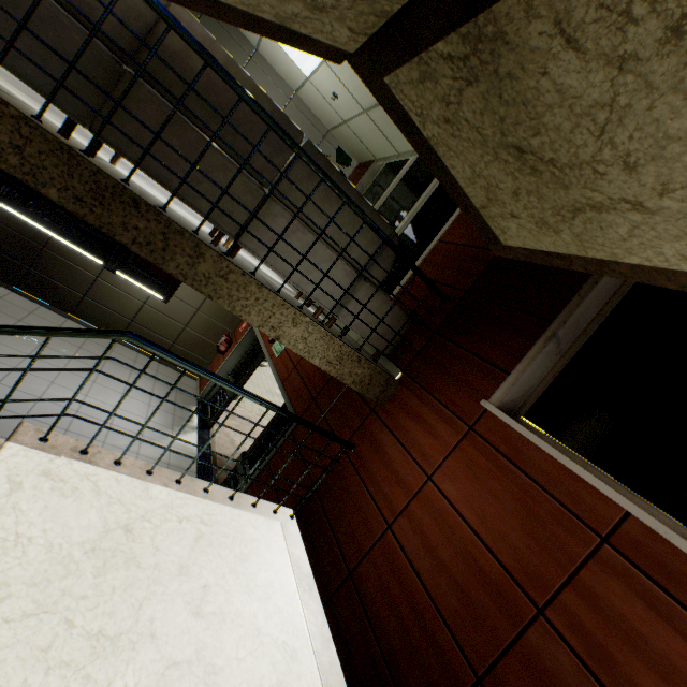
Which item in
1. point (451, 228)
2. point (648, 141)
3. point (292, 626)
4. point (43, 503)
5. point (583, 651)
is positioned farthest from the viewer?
point (451, 228)

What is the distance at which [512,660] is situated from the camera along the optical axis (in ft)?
5.81

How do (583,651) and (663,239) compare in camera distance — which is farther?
(663,239)

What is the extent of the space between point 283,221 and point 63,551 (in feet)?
8.30

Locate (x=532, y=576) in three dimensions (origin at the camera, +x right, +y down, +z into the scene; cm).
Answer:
(104, 128, 189)

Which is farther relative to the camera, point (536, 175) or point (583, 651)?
point (536, 175)

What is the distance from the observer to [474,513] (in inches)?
89.5

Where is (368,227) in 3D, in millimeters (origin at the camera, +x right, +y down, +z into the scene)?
(219, -1009, 2977)

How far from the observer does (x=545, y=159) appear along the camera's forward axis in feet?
6.22

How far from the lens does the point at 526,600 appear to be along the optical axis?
1.85 m

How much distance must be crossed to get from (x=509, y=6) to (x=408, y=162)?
5.57 metres

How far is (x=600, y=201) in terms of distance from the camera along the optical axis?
1892 mm

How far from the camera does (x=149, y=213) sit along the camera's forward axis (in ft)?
7.02

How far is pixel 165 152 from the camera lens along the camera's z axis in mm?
2342

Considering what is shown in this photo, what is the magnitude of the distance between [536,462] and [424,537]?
94 cm

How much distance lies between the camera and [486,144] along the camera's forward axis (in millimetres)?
2104

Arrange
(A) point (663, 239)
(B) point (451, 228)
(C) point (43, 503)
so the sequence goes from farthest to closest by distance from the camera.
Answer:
(B) point (451, 228), (C) point (43, 503), (A) point (663, 239)

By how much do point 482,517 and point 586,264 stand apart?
192 centimetres

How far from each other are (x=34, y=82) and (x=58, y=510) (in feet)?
8.25

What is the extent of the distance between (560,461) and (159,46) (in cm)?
342

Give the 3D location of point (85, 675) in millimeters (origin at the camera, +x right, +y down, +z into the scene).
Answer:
(-1139, 1466, 1516)

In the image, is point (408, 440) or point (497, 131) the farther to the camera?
point (408, 440)

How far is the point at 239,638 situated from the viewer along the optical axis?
210cm
